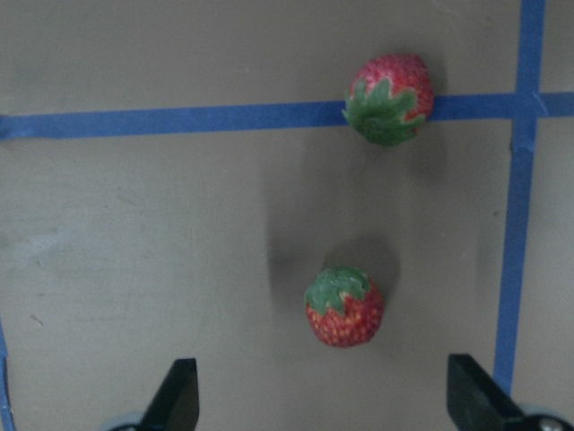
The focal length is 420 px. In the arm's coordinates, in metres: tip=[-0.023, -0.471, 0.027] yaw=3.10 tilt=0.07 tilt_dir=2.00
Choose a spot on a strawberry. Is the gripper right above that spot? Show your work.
Strawberry: pixel (389, 99)
Spot straight below the gripper: (312, 329)
Error right in the picture: about 0.025 m
Error up in the picture: about 0.099 m
Picture right, in the arm's axes = (cos(yaw), sin(yaw)) = (cos(3.10), sin(3.10)) = (-0.999, 0.042)
Picture up, in the arm's axes = (-sin(yaw), cos(yaw)) = (-0.042, -0.999)
Move = error right * picture right + error up * picture up = 0.025 * (-0.999, 0.042) + 0.099 * (-0.042, -0.999) = (-0.029, -0.098) m
Goal = tip + move = (-0.023, -0.471) + (-0.029, -0.098) = (-0.052, -0.569) m
Length of the move = sqrt((-0.029)^2 + (-0.098)^2) = 0.102 m
Lined up (within 0.02 m)? 0.102 >= 0.02, so no
